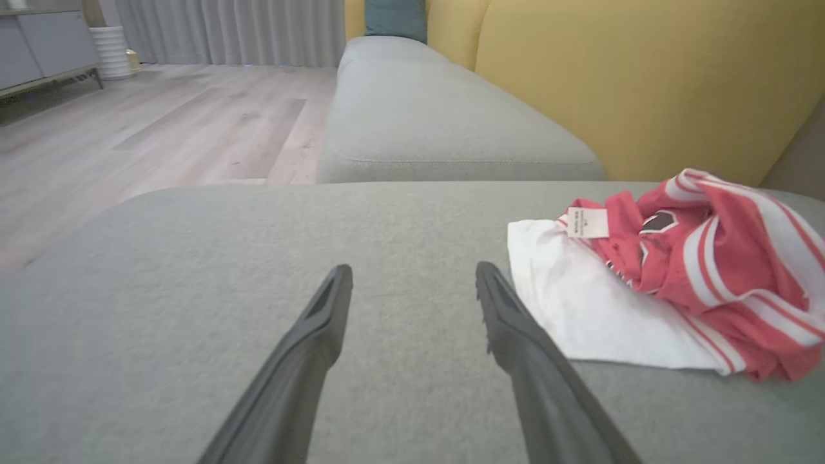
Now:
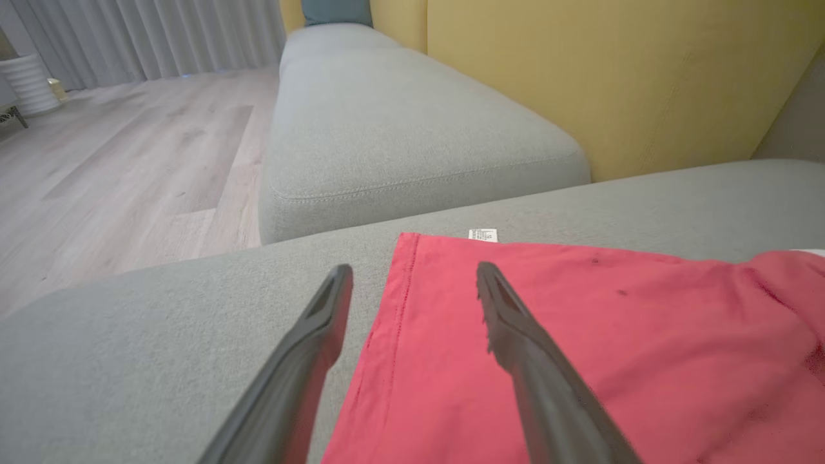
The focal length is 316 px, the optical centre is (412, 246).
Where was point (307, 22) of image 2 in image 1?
[367, 31]
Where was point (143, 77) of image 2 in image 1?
[209, 61]
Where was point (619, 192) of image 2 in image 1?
[618, 184]
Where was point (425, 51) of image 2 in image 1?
[473, 69]
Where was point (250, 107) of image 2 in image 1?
[303, 100]
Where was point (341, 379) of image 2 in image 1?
[392, 245]
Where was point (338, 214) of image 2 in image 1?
[384, 178]
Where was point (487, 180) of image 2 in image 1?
[512, 171]
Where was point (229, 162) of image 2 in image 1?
[280, 143]
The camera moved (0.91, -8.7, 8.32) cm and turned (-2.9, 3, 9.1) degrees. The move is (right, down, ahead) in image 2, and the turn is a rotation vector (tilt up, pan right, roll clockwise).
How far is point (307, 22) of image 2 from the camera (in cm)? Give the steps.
Same point in image 1: (367, 31)
Lens distortion: small
Without the rotation = (367, 31) rotated by (2.9, -3, -9.1) degrees = (312, 16)
Parallax in y = 16 − 22 = -6 px, too small to triangulate
Estimated depth ≈ 204.7 cm
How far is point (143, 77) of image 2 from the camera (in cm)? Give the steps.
Same point in image 1: (209, 61)
Lens distortion: too large to triangulate
Estimated depth ≈ 264.8 cm
